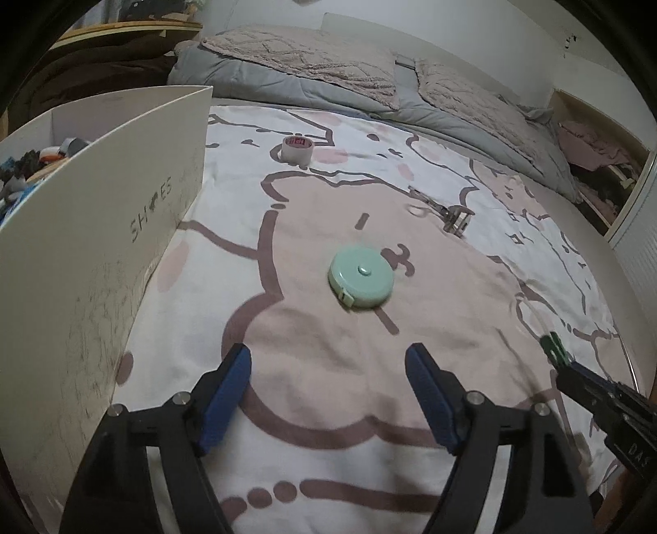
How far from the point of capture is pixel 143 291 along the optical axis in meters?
0.144

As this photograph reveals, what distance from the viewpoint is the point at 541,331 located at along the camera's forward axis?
18.9 centimetres

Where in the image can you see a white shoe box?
(102, 230)

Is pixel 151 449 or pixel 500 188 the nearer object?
pixel 151 449

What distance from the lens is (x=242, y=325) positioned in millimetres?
142

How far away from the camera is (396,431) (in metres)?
0.117

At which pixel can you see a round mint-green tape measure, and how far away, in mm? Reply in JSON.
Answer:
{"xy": [361, 277], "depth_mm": 179}

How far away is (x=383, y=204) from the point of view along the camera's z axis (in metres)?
0.272

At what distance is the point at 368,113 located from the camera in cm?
66.3

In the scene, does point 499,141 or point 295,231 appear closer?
point 295,231

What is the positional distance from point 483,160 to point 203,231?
905 millimetres

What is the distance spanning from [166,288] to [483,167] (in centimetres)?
68.8

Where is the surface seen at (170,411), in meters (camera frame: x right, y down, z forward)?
(-0.051, 0.042, 0.064)

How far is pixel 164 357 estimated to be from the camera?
4.64 inches

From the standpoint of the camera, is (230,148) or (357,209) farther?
(230,148)

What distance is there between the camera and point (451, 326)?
171mm

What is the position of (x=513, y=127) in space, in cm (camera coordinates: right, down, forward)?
(79.7, -65.6, 69.3)

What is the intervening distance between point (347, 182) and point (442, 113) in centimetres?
72.8

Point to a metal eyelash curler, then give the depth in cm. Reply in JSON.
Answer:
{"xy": [451, 213], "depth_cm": 27.7}

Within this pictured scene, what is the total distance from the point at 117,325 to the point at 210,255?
86 mm
